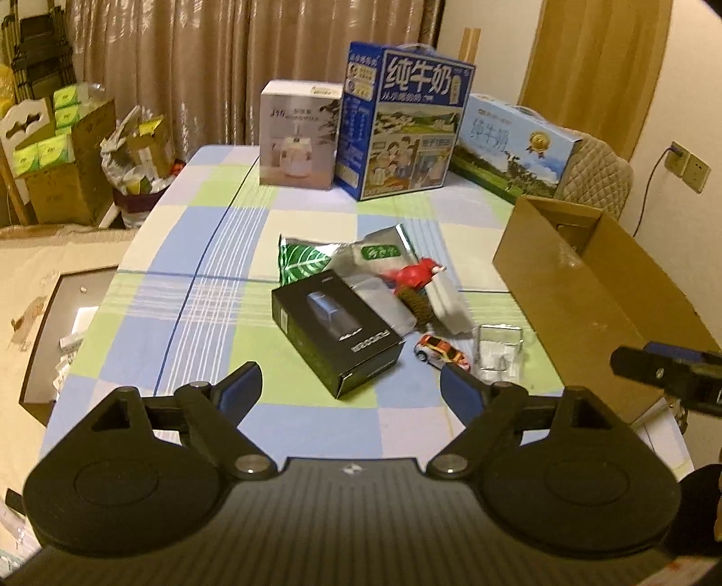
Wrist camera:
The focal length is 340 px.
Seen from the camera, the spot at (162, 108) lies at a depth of 51.3 inches.
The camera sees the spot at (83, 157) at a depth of 30.5 inches.
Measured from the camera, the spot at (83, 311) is 23.9 inches away.
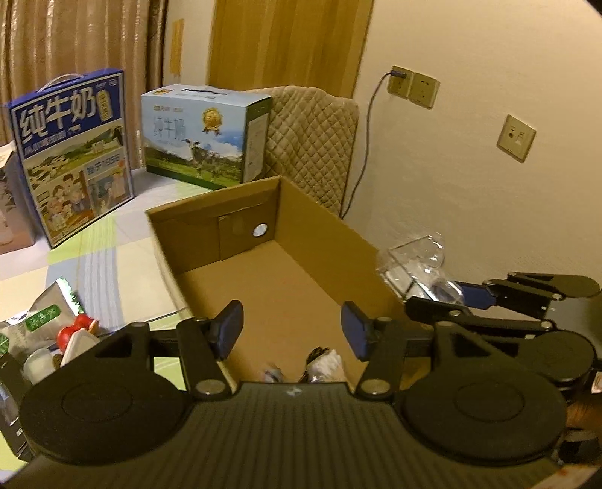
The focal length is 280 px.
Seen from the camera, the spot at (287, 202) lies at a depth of 17.1 inches.
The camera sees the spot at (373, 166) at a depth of 35.2 inches.
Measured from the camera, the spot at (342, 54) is 29.2 inches away.
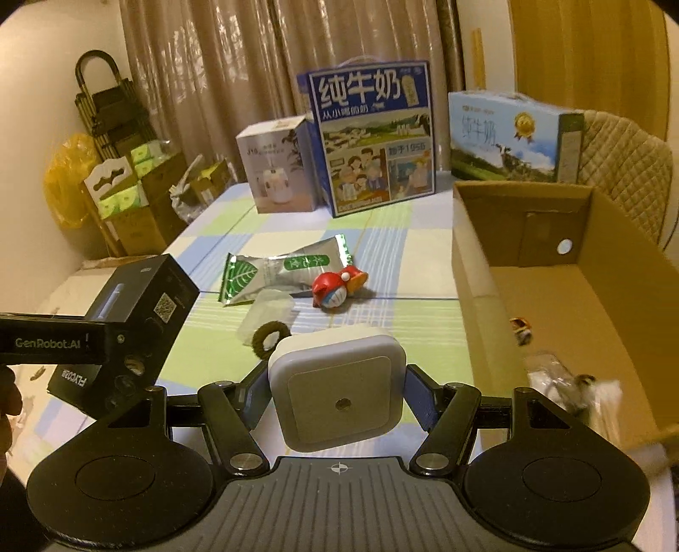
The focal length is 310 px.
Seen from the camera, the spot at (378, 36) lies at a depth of 43.3 inches.
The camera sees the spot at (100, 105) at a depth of 48.1 inches.
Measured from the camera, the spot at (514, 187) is 13.1 inches away.
